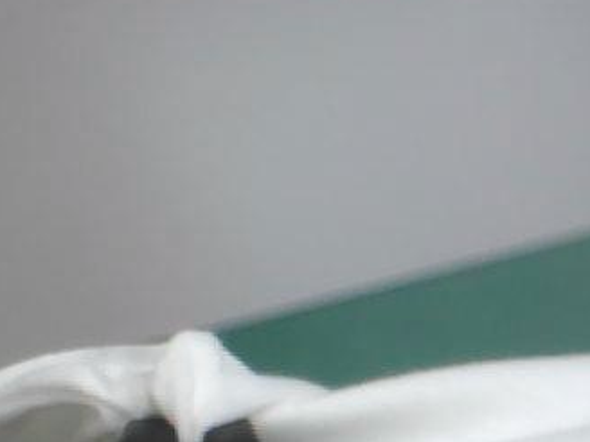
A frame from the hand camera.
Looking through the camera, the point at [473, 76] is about 64.9 centimeters away.
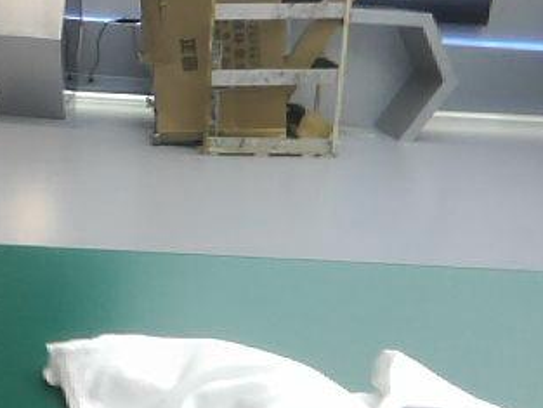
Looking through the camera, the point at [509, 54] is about 654.7 centimeters away.
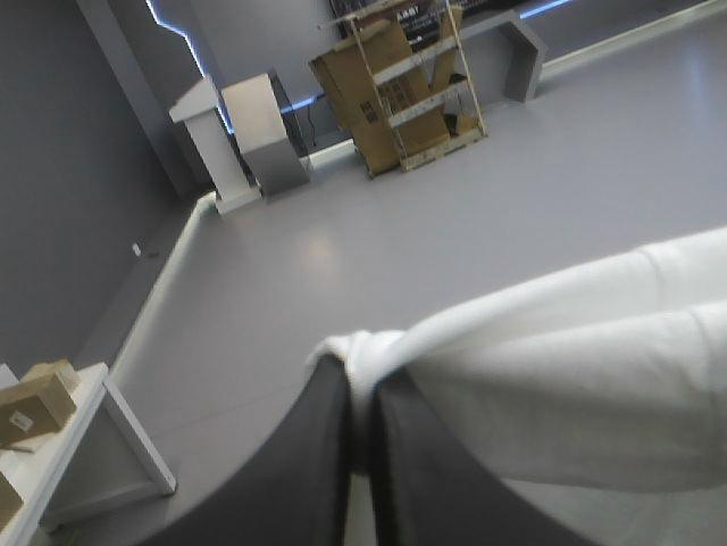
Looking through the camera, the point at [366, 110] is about 483.6 centimeters away.
